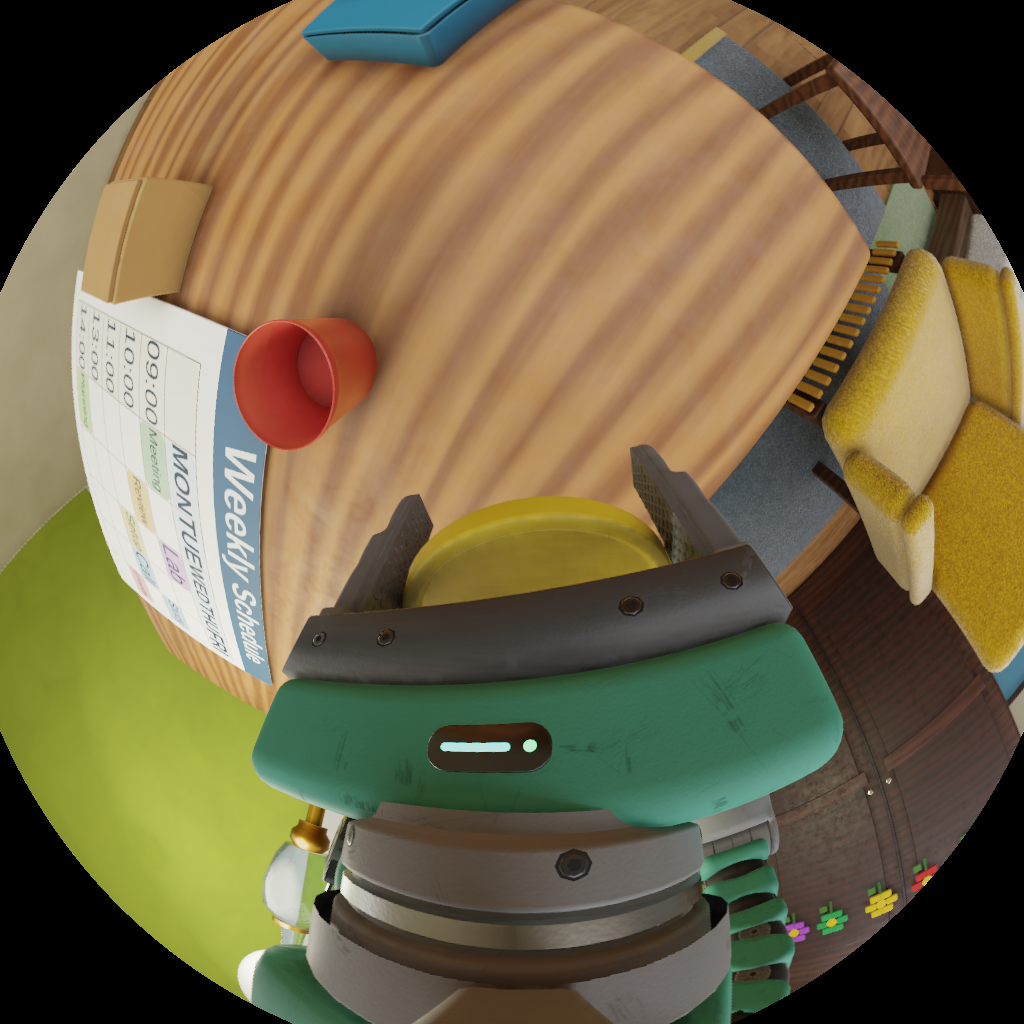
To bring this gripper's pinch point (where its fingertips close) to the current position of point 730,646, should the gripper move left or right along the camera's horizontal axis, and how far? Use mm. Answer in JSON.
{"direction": "right", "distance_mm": 29}

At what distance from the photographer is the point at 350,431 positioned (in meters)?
0.294

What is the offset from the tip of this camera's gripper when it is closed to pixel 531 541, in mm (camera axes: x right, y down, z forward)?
(-1, 19, -55)

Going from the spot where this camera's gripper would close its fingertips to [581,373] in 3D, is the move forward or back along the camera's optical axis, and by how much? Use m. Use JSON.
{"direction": "forward", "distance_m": 0.110}

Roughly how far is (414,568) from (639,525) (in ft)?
0.234

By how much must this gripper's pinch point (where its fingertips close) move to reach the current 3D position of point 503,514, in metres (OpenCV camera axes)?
(-0.009, 0.011, -0.060)

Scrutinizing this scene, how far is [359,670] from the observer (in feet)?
0.193

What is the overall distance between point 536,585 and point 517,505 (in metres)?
0.031

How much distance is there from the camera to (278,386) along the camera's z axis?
23.2 cm

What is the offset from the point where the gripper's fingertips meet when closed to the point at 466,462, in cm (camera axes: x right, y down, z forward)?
(-4.9, -3.6, 15.9)

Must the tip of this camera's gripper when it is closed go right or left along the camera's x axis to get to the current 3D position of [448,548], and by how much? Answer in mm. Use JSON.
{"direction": "left", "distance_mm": 25}

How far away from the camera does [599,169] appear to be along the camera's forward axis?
0.160 m

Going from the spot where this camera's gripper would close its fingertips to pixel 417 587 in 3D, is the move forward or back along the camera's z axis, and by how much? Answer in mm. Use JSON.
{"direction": "back", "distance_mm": 46}

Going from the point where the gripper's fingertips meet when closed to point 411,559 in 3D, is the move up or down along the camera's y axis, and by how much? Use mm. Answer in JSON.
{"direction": "down", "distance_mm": 30}

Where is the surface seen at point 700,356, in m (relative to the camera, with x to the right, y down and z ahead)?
(0.168, -0.139, 0.244)

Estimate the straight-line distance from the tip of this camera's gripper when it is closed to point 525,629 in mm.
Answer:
99

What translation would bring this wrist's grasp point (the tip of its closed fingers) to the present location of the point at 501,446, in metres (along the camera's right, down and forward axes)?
(-0.016, -0.049, 0.149)

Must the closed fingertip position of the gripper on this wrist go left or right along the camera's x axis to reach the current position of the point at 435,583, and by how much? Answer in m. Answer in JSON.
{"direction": "left", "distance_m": 0.031}

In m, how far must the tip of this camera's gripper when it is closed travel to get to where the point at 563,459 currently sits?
0.164
